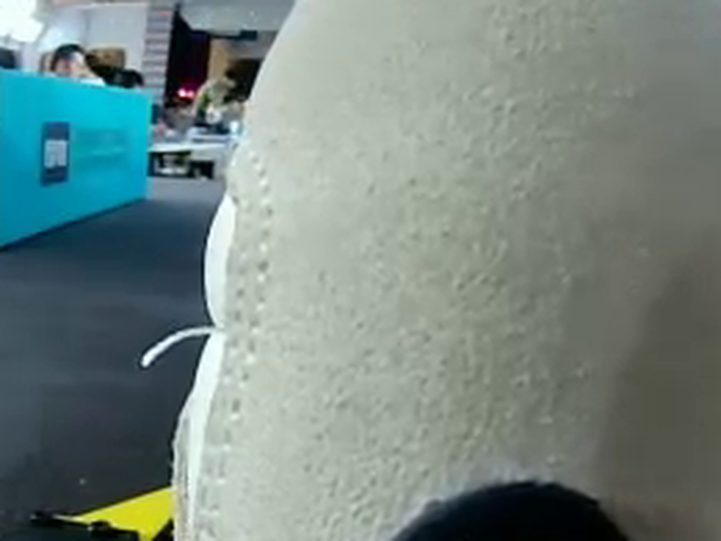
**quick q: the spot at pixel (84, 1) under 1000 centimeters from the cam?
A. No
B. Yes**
B. Yes

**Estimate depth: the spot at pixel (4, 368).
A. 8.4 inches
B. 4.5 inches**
A. 8.4 inches

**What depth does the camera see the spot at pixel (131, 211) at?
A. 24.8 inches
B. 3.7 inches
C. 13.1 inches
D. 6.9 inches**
A. 24.8 inches

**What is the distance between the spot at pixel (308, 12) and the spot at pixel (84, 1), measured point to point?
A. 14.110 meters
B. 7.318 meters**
B. 7.318 meters

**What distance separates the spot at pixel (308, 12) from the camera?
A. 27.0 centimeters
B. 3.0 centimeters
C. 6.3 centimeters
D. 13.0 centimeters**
C. 6.3 centimeters

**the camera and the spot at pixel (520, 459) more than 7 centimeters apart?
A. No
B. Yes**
A. No

